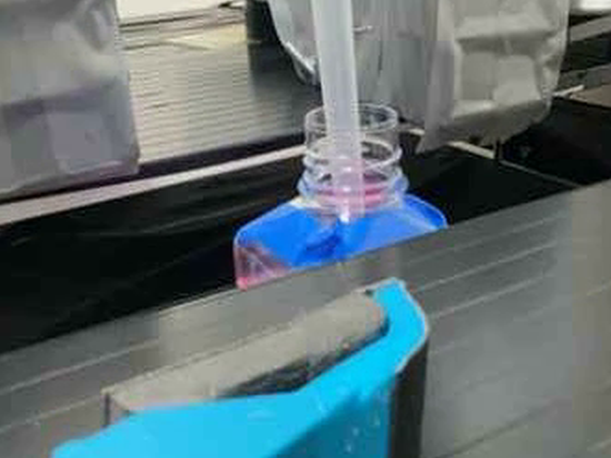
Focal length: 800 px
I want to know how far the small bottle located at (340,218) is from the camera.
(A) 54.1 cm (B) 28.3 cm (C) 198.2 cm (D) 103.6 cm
B
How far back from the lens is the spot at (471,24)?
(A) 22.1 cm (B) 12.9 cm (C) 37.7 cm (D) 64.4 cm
C
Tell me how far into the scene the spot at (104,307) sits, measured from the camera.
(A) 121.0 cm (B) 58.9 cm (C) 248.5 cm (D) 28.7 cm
B
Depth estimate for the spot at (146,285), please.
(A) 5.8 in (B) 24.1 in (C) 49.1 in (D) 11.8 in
B
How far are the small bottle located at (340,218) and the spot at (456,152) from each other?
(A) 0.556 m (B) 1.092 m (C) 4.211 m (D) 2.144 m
A
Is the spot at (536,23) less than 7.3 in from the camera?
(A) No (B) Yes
A
